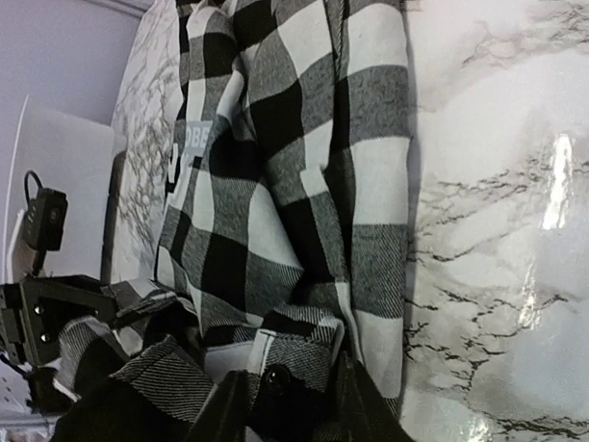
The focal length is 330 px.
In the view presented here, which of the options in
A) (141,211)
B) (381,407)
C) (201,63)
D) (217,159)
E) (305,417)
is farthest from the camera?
(141,211)

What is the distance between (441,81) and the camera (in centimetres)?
12.7

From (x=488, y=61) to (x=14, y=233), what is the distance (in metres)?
0.35

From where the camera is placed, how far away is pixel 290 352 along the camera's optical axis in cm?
12.1

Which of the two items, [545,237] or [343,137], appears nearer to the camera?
[545,237]

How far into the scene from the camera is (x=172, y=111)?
0.33 m

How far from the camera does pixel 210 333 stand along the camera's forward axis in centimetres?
16.8

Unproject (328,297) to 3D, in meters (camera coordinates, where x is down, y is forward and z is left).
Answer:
(0.033, 0.141, -0.015)

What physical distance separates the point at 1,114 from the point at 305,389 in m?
0.75

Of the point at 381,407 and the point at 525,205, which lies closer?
the point at 381,407

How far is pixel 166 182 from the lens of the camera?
1.016 feet

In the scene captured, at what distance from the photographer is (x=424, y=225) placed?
0.426ft

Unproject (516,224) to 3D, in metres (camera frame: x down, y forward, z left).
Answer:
(0.002, 0.103, -0.081)

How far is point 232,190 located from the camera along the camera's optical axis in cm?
16.9

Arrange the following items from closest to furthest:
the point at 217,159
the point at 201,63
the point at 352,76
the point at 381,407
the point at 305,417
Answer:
the point at 381,407 < the point at 305,417 < the point at 352,76 < the point at 217,159 < the point at 201,63

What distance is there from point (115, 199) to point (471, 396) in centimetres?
51.0

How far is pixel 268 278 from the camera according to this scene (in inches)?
6.12

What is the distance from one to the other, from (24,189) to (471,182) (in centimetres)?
47.4

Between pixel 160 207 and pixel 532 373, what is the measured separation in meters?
0.33

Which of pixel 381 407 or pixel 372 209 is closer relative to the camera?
pixel 381 407

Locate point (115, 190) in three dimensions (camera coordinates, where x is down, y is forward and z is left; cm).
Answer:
(-4.8, 47.1, 28.2)

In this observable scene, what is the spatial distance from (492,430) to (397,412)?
0.143 feet

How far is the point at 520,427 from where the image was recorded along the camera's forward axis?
0.289ft
